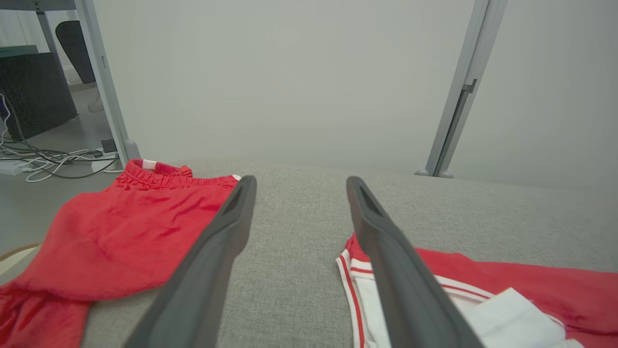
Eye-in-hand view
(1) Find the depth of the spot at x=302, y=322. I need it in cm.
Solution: 18.0 cm.
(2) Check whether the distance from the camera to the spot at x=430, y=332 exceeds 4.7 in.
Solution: No.
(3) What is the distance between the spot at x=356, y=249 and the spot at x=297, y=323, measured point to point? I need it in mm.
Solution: 81 mm.
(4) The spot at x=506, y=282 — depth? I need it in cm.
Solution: 20.8 cm.
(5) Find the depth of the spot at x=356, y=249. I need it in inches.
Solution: 8.8 in.
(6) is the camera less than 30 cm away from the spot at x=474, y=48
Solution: No.
